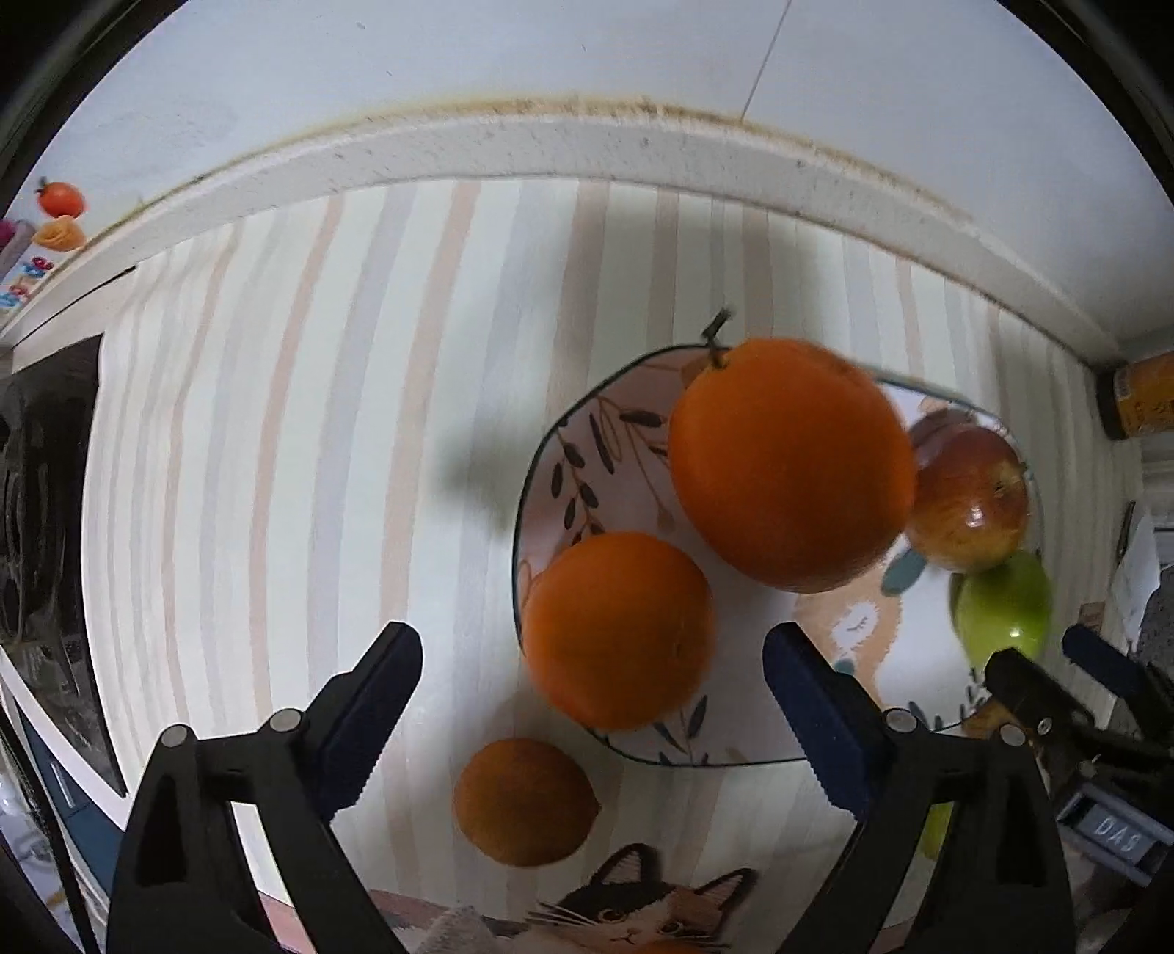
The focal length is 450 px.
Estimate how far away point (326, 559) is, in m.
0.17
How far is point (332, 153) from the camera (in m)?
0.14
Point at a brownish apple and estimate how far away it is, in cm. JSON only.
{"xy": [972, 508], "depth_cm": 11.9}
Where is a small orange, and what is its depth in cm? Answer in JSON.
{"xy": [617, 621], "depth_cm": 11.3}
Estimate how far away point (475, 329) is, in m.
0.18
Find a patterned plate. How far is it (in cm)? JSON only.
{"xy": [596, 475], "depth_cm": 16.0}
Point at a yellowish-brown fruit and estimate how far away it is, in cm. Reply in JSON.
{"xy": [523, 800], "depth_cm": 12.5}
